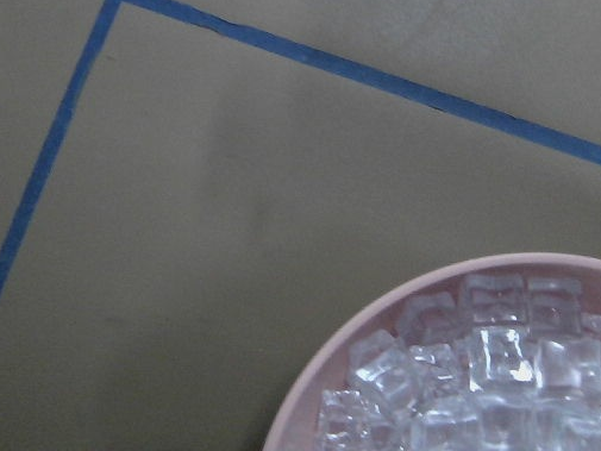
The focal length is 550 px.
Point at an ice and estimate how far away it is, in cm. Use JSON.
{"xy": [430, 320], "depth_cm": 24.6}
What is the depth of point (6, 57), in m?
0.31
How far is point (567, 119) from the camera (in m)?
0.30
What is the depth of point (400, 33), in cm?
30.3
